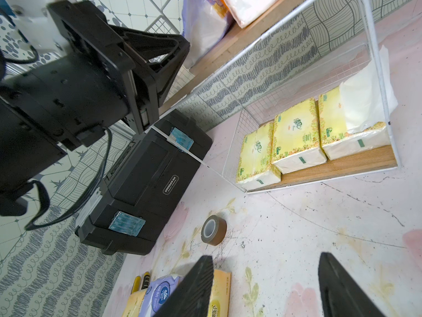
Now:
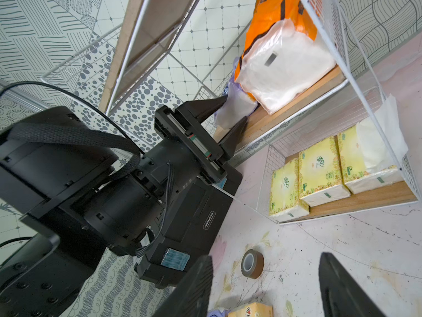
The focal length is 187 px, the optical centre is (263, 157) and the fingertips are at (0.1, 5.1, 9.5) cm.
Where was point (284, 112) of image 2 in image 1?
[261, 21]
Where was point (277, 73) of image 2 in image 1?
out of view
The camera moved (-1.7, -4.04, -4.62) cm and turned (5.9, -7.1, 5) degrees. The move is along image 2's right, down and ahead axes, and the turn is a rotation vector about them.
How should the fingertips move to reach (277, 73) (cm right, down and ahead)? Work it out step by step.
In image 1: out of view, so can't triangulate
Estimated depth: about 17.8 cm
Right of the camera: about 1.3 cm
Down from the camera: about -7.4 cm
From the fingertips = (right, down, depth) - fingertips = (1.3, -7.4, 17.8) - (0.1, 5.1, 9.5) = (1.2, -12.5, 8.3) cm
Between the fingers? no
